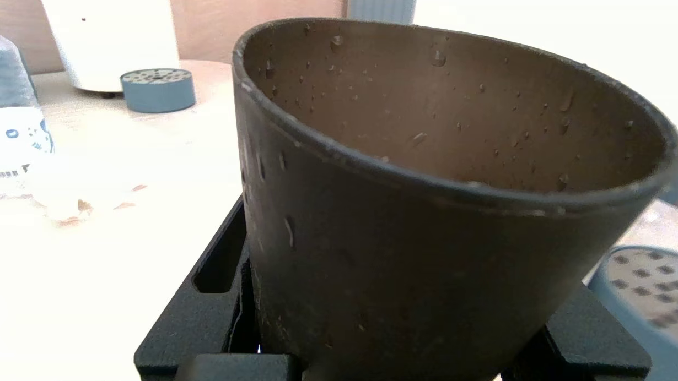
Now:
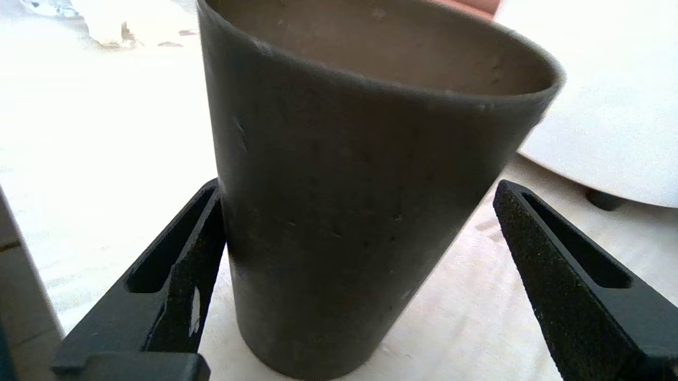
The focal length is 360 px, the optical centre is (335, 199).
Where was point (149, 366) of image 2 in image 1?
on the gripper
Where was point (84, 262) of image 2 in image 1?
out of view
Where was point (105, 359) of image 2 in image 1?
on the gripper
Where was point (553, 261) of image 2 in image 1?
on the gripper
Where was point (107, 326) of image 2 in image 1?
on the gripper
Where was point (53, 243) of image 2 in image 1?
out of view
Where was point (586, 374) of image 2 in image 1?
on the gripper
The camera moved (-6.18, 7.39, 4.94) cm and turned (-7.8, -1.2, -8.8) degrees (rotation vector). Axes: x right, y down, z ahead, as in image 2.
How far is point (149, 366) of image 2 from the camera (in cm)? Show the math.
In image 1: it moves with the camera, so can't triangulate
Depth by eye ≈ 6.0 cm
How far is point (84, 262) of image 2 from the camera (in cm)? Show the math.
In image 1: out of view, so can't triangulate
Depth by eye ≈ 17.1 cm
